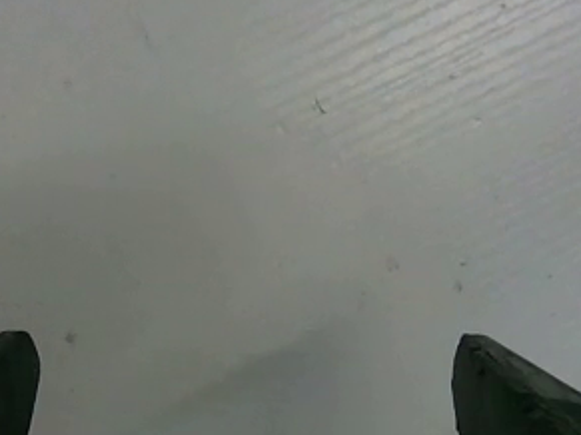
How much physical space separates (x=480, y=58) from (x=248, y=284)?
82mm

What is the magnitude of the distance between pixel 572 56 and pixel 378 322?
8.4 cm

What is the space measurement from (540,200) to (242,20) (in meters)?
0.089

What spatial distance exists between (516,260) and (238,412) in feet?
0.273

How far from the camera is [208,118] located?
7.79 inches

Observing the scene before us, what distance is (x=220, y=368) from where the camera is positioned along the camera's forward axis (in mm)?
203

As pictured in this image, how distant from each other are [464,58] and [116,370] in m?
0.120

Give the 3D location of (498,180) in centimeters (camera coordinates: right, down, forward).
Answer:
(5.4, -0.9, 20.4)

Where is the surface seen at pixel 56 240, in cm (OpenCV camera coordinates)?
(-6.0, 0.6, 19.7)

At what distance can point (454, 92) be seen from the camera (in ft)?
0.661

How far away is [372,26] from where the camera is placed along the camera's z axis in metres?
0.199

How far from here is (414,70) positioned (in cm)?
20.0

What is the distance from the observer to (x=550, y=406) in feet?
0.337

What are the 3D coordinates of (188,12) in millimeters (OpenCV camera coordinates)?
(-25, -50, 196)

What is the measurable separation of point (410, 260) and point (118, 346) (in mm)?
79

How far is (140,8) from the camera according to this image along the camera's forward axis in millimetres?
195

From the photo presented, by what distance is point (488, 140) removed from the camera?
0.666 feet

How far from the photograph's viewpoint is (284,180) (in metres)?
0.200
